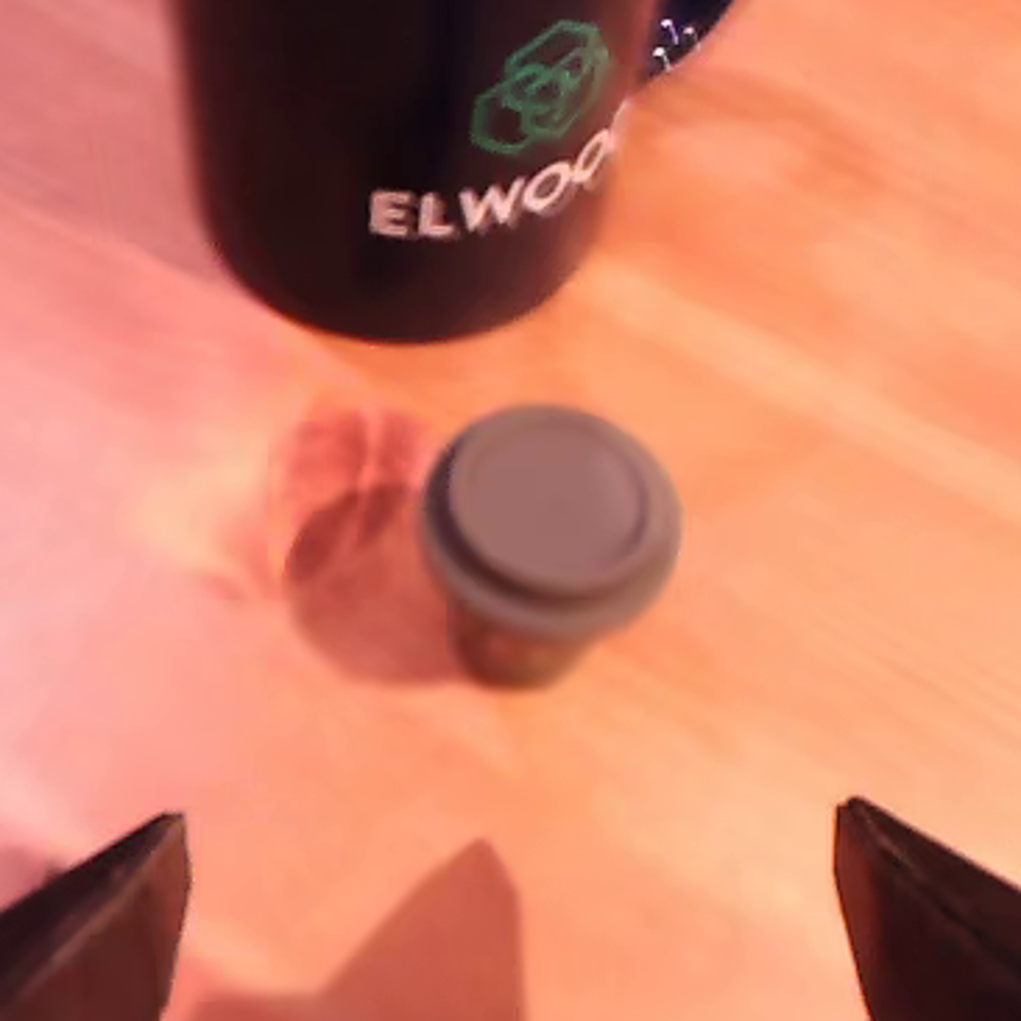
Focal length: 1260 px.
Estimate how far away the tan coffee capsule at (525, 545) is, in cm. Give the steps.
Physical size ≈ 3.4 cm
Edge pixels: (439, 577), (673, 492)
Apparent size = √((673 - 439)² + (577 - 492)²) = 249 px
Distance = focal length · physical size / apparent size = 1260 · 3.4 / 249 = 17.2 cm
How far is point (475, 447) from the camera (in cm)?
16.9
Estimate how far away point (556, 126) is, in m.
0.190
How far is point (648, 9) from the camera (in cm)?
19.1
